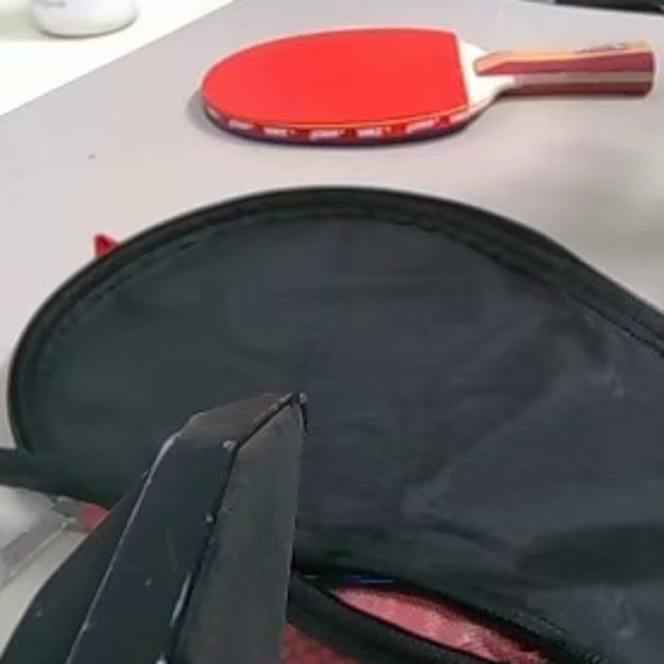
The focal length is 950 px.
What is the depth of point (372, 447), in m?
0.28
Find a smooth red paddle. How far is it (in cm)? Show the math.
Location: (351, 87)
Opposite edges: (202, 86), (650, 86)
Apparent span = 650 − 202 = 448 px
Real span ≈ 24.9 cm
Depth = focal length × real span ÷ apparent span = 950 × 24.9 ÷ 448 = 52.8 cm
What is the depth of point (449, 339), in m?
0.32
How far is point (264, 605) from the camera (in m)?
0.08
